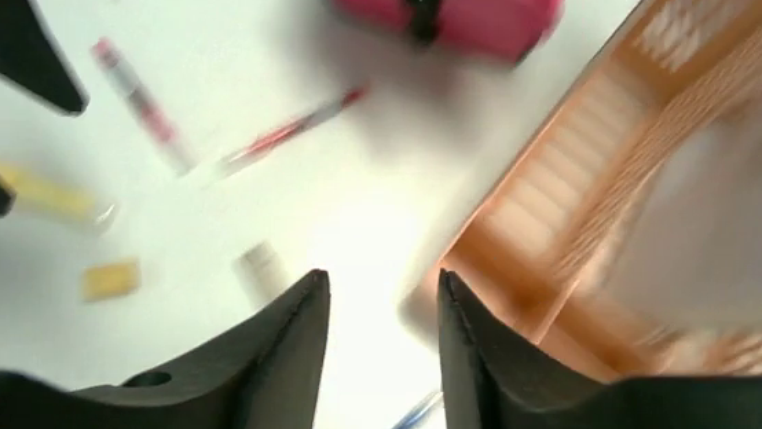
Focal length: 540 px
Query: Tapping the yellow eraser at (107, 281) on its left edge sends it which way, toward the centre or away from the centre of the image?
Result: toward the centre
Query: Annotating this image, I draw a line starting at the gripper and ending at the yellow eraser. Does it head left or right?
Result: left
